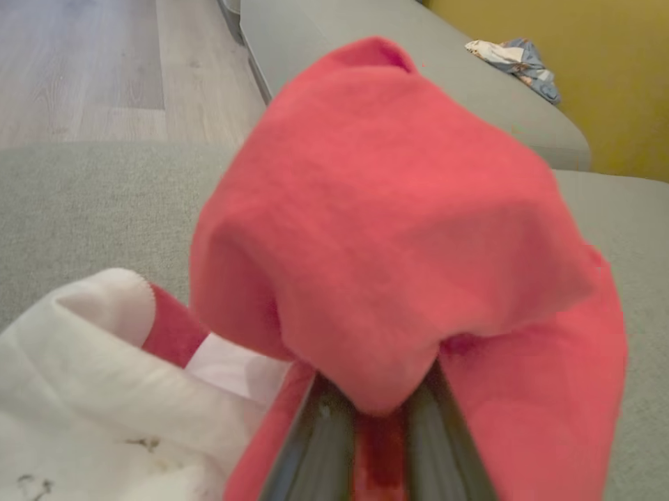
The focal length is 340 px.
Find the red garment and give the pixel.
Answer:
(392, 229)

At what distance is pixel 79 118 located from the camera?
0.89 metres

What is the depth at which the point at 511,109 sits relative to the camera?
0.61 metres

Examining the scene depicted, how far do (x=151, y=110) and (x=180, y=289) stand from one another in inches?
37.64

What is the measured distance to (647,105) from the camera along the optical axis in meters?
0.65

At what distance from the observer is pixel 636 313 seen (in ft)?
0.88

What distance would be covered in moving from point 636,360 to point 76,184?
1.378 feet

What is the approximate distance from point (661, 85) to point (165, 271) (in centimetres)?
95.1

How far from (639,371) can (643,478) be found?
0.268 feet

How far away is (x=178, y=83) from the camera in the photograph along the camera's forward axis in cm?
110.4

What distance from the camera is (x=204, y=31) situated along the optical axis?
141.9cm

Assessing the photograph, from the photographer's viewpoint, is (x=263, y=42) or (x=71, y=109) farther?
(x=263, y=42)

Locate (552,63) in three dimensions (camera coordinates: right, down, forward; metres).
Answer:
(0.551, -0.477, 0.810)

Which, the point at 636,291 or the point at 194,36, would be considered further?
the point at 194,36

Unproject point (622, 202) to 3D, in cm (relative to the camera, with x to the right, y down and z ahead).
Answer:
(39.4, -6.6, 42.6)

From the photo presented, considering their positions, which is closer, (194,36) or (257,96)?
(257,96)

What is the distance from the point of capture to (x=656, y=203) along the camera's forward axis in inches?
17.86

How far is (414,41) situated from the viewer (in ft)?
2.44
